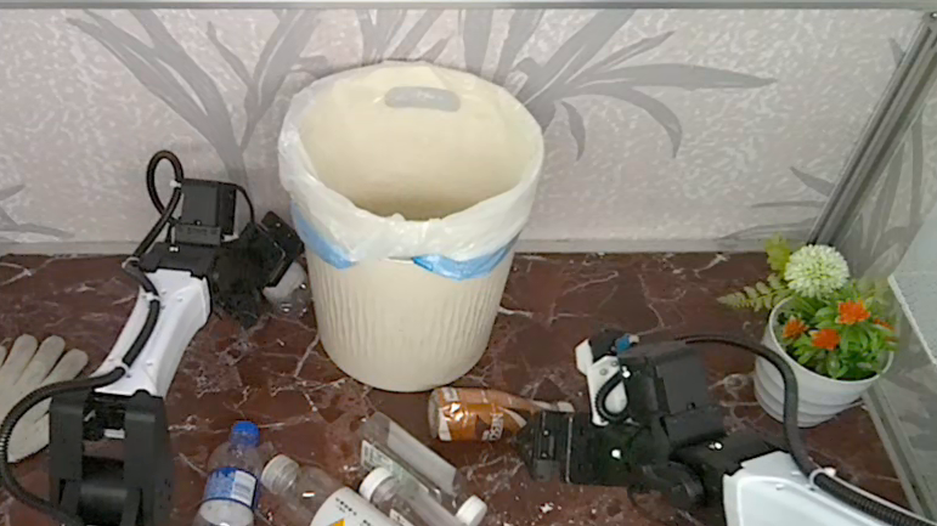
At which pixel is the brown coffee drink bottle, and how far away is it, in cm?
(456, 413), 100.1 cm
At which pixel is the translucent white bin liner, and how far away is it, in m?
(451, 159), 1.067 m
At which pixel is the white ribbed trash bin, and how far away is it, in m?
(410, 213), 0.857 m
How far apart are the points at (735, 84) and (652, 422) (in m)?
0.582
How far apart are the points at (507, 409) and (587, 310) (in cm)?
24.8
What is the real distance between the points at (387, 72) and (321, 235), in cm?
24.5
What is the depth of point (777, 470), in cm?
63.4
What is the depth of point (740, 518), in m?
0.641
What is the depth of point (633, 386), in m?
0.749
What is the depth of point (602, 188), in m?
1.226
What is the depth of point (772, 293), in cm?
103.2
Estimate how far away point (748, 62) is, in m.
1.076
